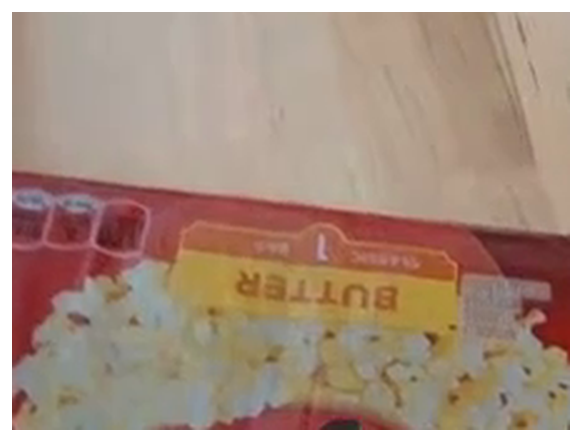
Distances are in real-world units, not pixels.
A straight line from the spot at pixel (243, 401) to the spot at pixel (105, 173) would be 7 cm long.
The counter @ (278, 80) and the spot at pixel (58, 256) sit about 8 cm from each other.
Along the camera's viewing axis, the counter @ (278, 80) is 22 cm out.
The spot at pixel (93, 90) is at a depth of 21 cm.
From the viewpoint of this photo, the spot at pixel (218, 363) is 16 cm away.
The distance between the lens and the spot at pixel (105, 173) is 20 cm.
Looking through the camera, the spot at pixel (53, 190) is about 19 cm away.
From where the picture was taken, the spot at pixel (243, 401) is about 16 cm away.
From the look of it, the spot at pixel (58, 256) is 18 cm from the camera.
